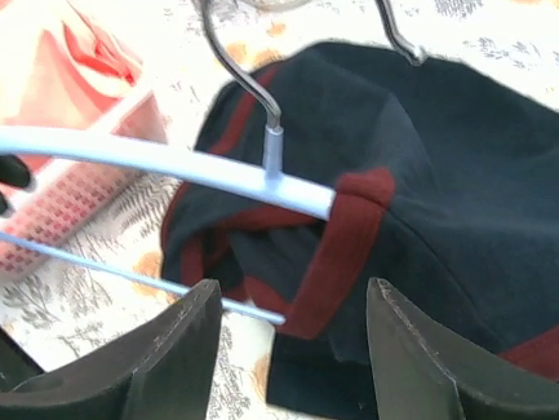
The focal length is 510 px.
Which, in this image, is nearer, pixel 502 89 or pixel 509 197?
pixel 509 197

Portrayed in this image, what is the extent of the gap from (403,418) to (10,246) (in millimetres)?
398

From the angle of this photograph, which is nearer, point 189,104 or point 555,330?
point 555,330

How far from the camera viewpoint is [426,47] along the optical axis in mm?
469

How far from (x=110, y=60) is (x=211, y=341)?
0.383 meters

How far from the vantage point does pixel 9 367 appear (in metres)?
0.435

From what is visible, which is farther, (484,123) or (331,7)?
(331,7)

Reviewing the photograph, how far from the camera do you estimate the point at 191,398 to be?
108 millimetres

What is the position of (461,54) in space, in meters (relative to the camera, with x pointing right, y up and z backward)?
(0.164, 0.140, -0.455)

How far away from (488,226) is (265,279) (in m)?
0.205

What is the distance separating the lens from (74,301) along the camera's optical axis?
1.457ft

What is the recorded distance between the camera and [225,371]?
38.2 centimetres

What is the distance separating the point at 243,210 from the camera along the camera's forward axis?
1.189ft

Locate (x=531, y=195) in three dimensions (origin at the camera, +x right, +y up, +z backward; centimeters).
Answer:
(15.8, 0.9, -31.2)

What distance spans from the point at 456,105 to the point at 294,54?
12.6 cm

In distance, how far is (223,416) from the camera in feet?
1.201

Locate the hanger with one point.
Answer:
(143, 158)

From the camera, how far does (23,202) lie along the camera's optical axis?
0.376 metres

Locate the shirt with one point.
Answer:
(491,208)
